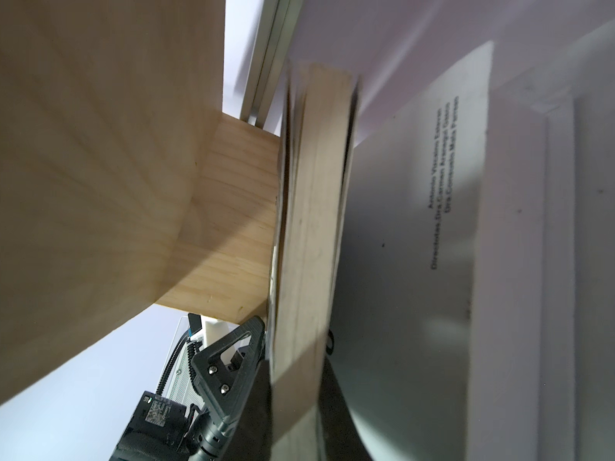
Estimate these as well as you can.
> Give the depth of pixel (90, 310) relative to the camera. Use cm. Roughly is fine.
Around 11cm
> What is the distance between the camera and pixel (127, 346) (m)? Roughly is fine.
Around 0.73m
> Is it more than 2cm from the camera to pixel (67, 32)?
Yes
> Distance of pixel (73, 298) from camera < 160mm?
Yes
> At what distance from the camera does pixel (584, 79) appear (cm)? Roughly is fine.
Around 10cm
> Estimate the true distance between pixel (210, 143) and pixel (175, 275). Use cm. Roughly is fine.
Around 13cm
